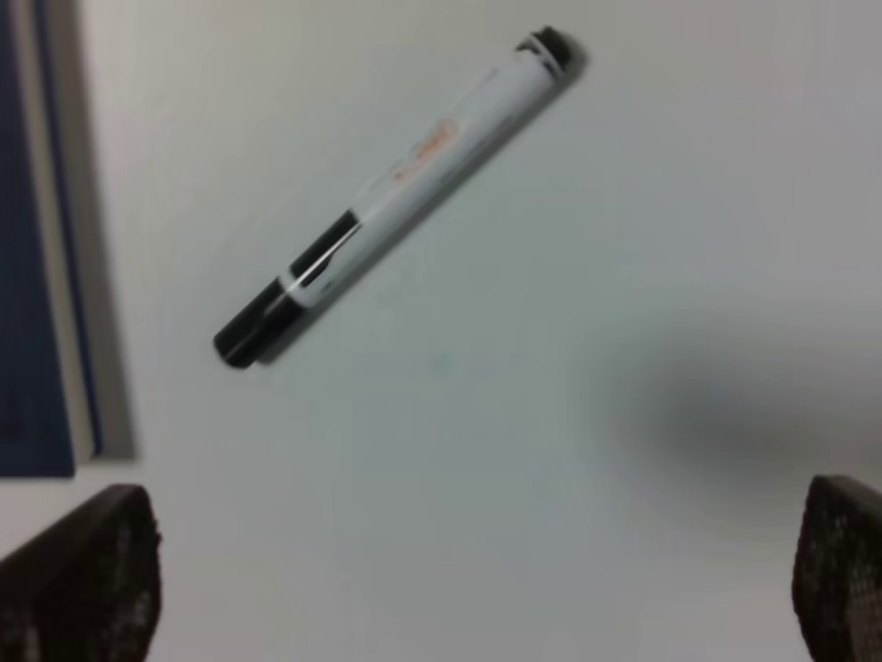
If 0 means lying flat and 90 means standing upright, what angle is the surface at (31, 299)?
2 degrees

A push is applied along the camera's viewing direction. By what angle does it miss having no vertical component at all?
78 degrees

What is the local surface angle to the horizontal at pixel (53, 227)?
90 degrees

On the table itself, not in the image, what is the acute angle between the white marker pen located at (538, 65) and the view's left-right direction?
42 degrees

